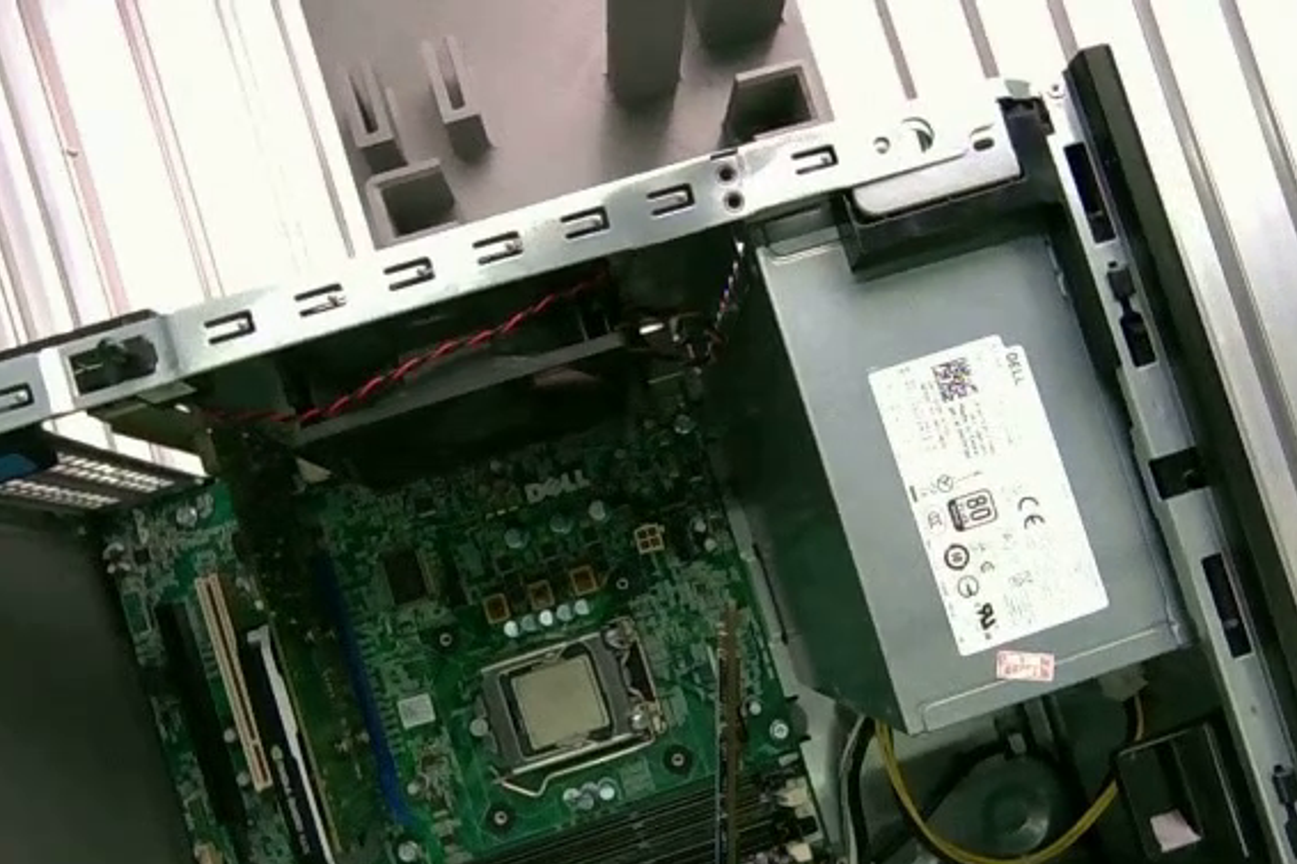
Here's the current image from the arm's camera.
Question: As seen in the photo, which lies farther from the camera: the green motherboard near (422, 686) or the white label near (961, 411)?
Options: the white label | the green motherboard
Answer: the green motherboard

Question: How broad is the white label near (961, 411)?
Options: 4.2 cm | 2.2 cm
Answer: 4.2 cm

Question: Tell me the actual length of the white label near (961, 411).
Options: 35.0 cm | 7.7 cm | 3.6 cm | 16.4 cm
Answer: 7.7 cm

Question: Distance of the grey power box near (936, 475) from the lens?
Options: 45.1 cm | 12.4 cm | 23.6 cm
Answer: 23.6 cm

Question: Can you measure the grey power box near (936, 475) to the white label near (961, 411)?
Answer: 1.8 cm

